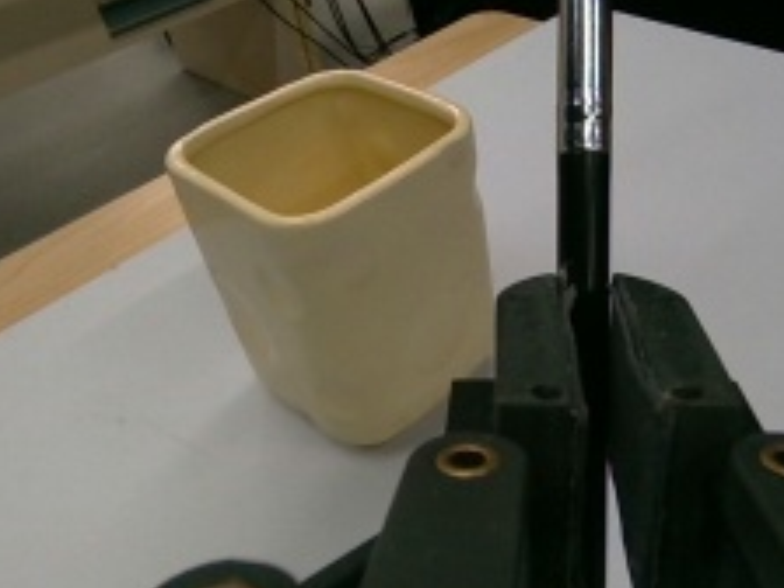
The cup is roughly 9.6 cm across.
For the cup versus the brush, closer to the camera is the brush.
